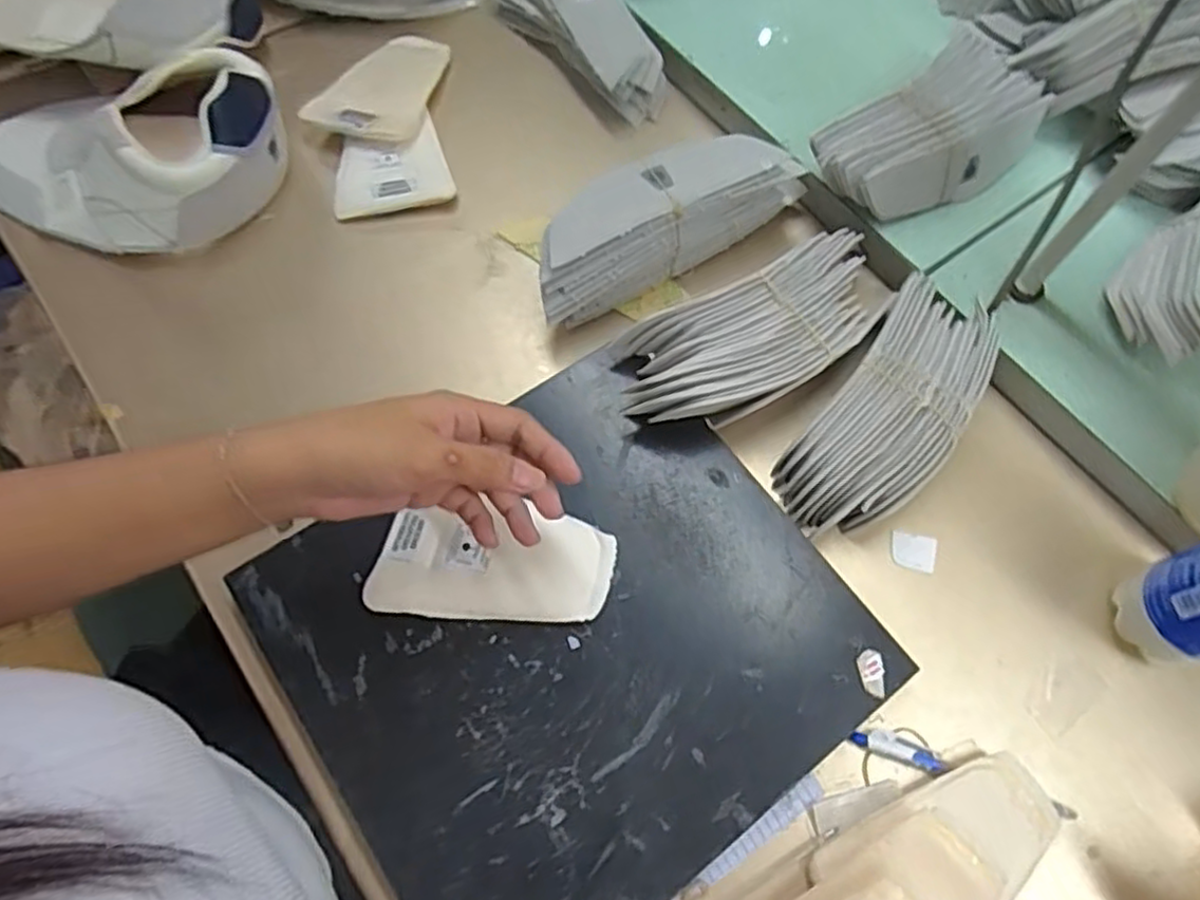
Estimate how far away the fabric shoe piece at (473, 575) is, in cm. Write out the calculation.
Edge pixels: (377, 557), (615, 567)
True span ≈ 14.4 cm
Span in pixels = sqrt((615 - 377)^2 + (567 - 557)^2) = 238 px
Focal length ≈ 720 px
Distance = focal length * true span / span in pixels = 720 * 14.4 / 238 = 43.6 cm
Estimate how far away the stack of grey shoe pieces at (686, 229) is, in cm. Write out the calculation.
Edge pixels: (542, 303), (805, 169)
True span ≈ 22.4 cm
Span in pixels = sqrt((805 - 542)^2 + (303 - 169)^2) = 295 px
Distance = focal length * true span / span in pixels = 720 * 22.4 / 295 = 54.7 cm
